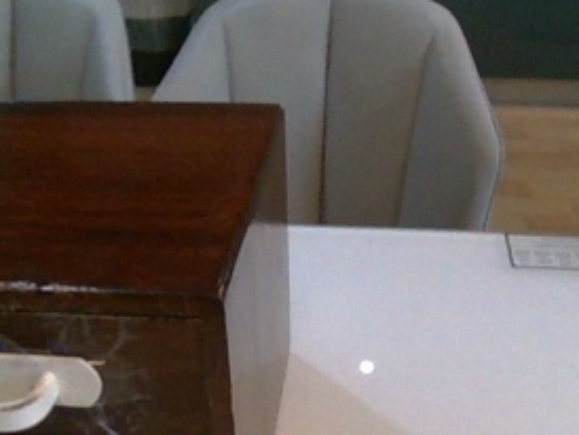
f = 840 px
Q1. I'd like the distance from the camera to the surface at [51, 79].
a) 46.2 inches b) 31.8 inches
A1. a

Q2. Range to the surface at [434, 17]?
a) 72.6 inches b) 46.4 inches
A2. b

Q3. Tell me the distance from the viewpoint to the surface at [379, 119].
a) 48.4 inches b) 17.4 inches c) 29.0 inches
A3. a

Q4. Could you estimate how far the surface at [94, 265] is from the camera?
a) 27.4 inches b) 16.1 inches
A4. b

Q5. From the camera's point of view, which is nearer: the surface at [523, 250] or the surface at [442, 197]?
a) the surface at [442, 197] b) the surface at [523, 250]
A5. b

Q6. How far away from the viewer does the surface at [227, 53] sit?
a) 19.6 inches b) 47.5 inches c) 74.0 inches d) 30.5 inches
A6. b

